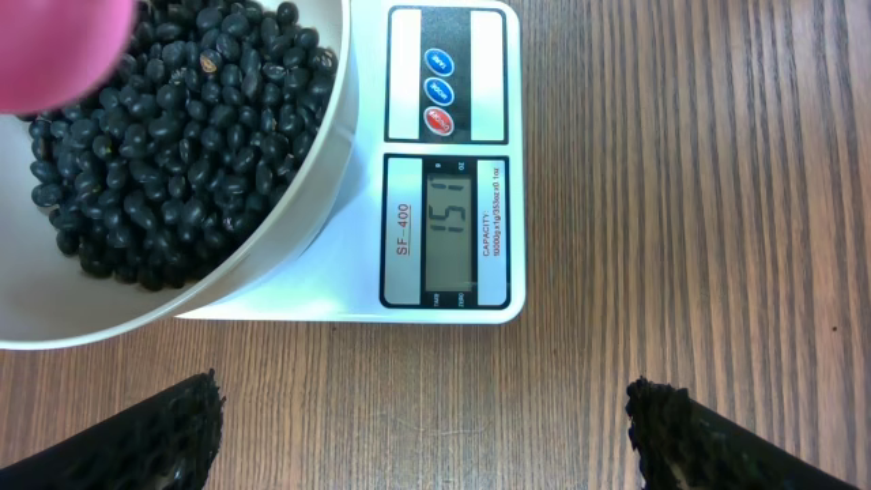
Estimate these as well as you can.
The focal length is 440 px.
Relative to the gripper, how far over to the left or right is the scale at (413, 259)?
left: 0.9 centimeters
lateral delta fingertips to the bowl at (64, 308)
(a) right: 12.1 centimeters
(b) left: 12.1 centimeters
b
How much further along its pointing direction must the tool tip go to reach the level of the scale at (413, 259)?
(a) 6.4 centimeters
(b) 14.8 centimeters
(c) 9.8 centimeters
c
how far in front of the tool tip is the bowl at (64, 308), along the approach
(a) 7.5 centimeters
(b) 4.9 centimeters
b
